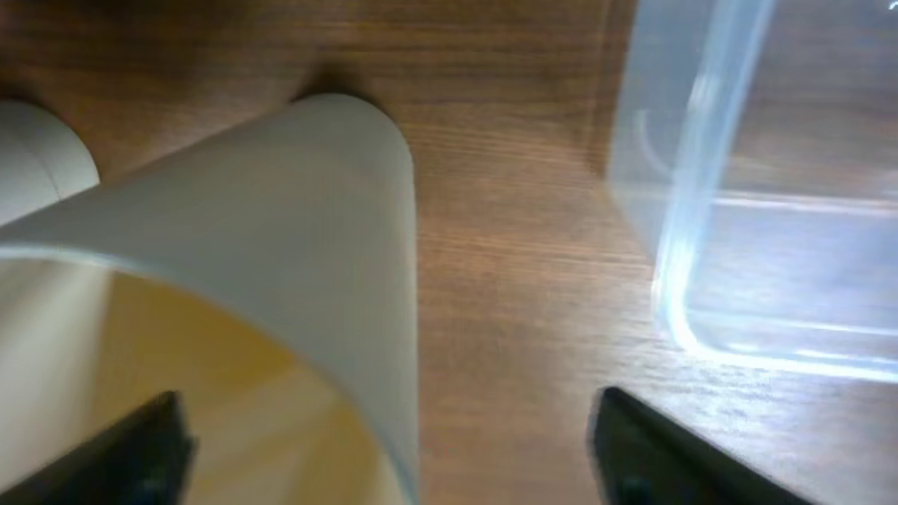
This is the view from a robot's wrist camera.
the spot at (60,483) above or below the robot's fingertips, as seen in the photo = below
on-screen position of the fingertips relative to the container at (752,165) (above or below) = below
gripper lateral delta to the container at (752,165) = 15 cm to the right
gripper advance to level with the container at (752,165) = 13 cm
